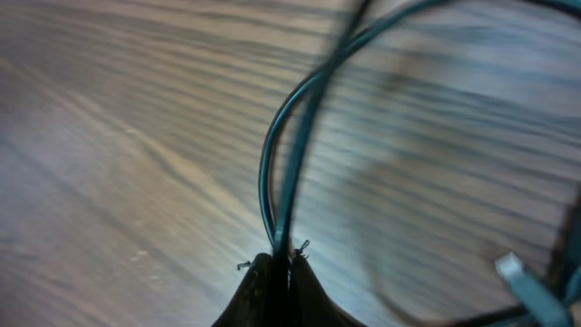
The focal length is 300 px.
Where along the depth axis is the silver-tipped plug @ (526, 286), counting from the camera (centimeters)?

The silver-tipped plug @ (526, 286) sits about 12.4 cm away.

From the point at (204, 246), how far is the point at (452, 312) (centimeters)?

That's roughly 14.2 cm.

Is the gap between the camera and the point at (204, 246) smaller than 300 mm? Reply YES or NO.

YES

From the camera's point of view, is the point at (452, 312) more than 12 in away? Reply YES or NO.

NO

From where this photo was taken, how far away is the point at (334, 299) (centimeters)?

Roughly 16.0 cm.

